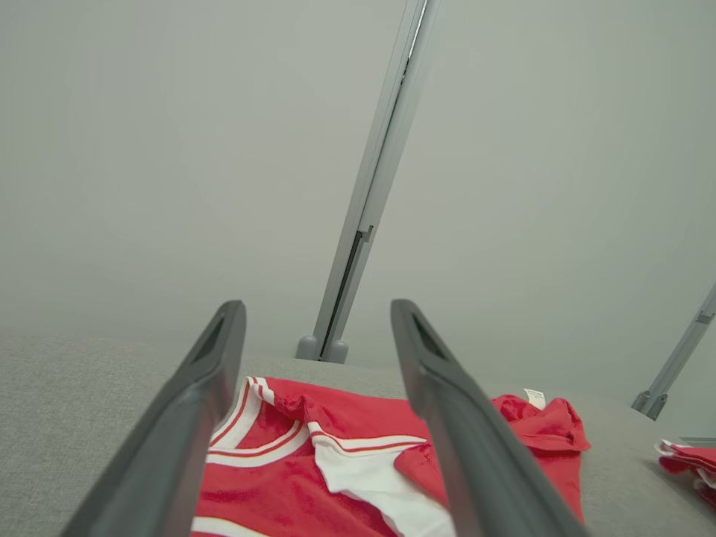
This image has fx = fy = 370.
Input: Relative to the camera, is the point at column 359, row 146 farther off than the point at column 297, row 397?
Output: Yes
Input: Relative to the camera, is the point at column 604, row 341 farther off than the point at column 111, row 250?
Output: Yes
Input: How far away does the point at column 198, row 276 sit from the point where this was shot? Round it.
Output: 68 centimetres
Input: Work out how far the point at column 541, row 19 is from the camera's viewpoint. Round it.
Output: 70 centimetres
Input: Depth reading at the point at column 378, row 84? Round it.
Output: 66 centimetres
